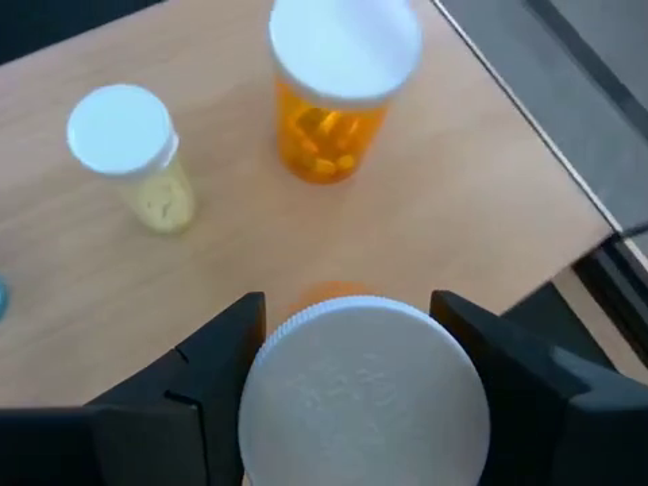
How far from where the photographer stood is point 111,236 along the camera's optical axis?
0.169 meters

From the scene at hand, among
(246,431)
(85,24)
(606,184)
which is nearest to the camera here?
(246,431)

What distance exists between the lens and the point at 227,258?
171mm

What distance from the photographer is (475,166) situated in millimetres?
195

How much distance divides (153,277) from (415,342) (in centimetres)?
11.2

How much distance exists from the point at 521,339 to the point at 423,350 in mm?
20

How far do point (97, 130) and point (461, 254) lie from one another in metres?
0.139

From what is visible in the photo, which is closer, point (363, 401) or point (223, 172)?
point (363, 401)

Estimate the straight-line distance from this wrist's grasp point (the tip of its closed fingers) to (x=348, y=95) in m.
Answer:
0.060

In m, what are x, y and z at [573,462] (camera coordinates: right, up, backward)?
(0.036, -0.032, -0.063)

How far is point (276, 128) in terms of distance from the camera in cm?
18.9

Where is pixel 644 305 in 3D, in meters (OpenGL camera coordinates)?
(0.156, -0.031, -0.215)

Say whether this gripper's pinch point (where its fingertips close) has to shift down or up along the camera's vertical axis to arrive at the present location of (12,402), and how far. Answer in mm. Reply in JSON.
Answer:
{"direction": "down", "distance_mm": 38}

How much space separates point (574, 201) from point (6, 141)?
0.242 metres

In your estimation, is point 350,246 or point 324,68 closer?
point 324,68

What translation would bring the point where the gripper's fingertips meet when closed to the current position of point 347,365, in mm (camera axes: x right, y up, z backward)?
(-4, -7, 18)

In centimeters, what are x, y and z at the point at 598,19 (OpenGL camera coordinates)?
(76.4, 62.1, -121.8)

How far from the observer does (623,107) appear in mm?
1141

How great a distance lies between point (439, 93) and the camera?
0.668 feet

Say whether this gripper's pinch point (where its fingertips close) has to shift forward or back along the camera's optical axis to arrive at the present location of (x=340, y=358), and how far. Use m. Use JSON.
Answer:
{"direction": "back", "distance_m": 0.018}

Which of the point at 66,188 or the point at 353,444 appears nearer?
the point at 353,444

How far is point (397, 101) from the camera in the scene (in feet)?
0.655

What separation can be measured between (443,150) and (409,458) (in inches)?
5.48

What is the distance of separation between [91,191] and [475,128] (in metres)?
0.167

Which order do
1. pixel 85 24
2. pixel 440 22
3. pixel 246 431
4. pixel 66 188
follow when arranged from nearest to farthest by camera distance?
pixel 246 431
pixel 66 188
pixel 440 22
pixel 85 24

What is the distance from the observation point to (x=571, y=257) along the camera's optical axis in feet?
0.617

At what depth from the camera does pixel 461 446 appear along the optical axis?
0.295 feet
